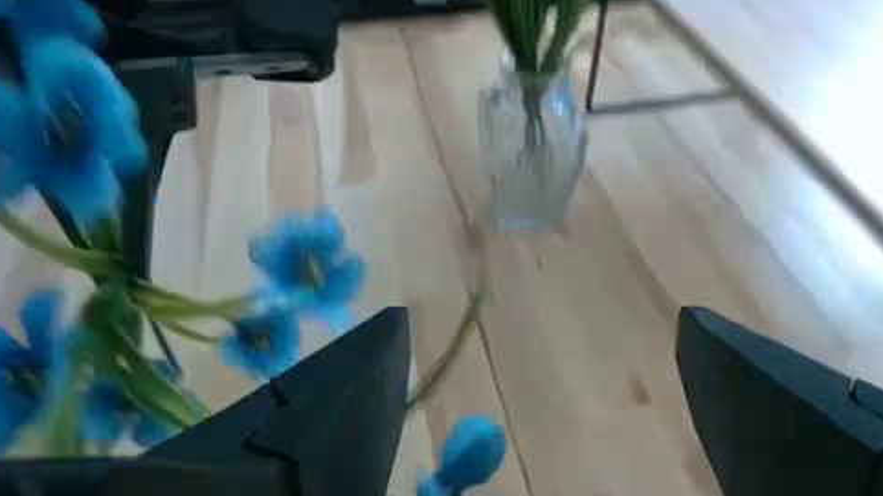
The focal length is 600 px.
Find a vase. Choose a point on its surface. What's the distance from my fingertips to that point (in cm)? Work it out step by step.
Where the fingertips would meet: at (557, 338), depth ≈ 10.9 cm
Vase: at (531, 112), depth ≈ 38.0 cm
Forward = object depth - fingertip depth = 38.0 - 10.9 = 27.1 cm
Right of the fingertips ≈ 1.0 cm
Down from the fingertips ≈ -9.7 cm
Distance = √(forward² + right² + down²) = √(27.1² + 1.0² + (-9.7)²) = 28.8 cm
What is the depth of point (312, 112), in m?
0.547
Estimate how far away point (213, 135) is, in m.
0.518
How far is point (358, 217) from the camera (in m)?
0.451
